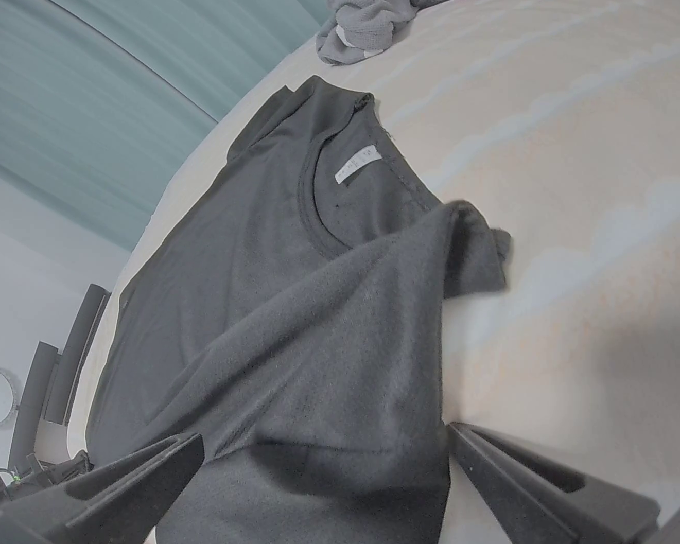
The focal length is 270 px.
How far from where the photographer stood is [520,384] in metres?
0.07

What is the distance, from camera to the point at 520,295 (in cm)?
8.0

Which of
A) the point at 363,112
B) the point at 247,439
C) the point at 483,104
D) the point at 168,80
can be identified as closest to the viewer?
the point at 247,439

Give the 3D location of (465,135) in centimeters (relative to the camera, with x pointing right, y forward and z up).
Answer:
(6.7, 13.0, 7.3)

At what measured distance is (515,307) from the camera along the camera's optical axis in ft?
0.26

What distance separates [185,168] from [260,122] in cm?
86.2

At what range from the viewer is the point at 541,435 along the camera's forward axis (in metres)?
0.06

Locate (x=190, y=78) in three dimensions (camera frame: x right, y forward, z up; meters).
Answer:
(-0.786, 1.161, 1.086)

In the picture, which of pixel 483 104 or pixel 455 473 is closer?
pixel 455 473

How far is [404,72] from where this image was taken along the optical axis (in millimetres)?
208

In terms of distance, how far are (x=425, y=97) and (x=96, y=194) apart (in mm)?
2512

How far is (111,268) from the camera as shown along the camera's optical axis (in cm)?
197.5

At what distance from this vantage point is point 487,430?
0.213 ft

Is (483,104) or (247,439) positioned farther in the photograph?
(483,104)

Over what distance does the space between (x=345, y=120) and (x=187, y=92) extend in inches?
62.71

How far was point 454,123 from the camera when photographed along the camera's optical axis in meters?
0.14

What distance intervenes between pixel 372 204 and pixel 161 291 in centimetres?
31.0

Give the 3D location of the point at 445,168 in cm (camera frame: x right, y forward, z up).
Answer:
(5.3, 12.8, 5.3)

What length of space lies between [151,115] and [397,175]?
72.68 inches

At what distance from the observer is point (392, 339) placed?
0.09 meters

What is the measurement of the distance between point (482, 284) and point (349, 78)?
303mm

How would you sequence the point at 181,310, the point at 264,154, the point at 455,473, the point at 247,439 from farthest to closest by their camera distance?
the point at 264,154, the point at 181,310, the point at 247,439, the point at 455,473

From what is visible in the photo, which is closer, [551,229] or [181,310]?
[551,229]
